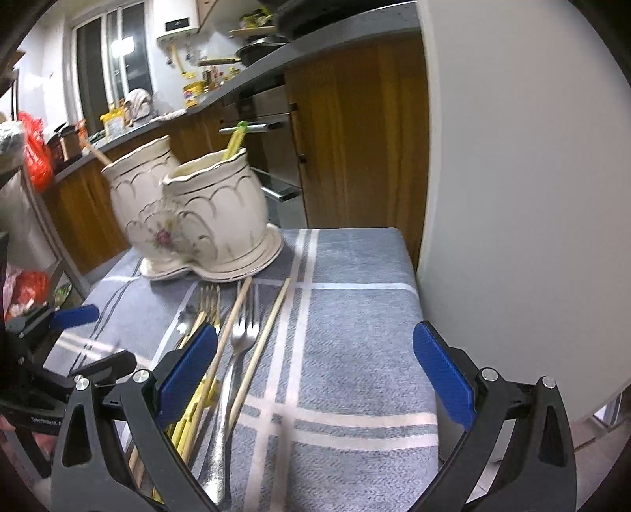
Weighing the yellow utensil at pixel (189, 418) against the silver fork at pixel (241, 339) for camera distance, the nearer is the yellow utensil.
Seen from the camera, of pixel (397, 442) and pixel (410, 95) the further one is pixel (410, 95).
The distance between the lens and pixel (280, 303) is 204 millimeters.
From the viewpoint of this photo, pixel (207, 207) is 173 millimeters away.
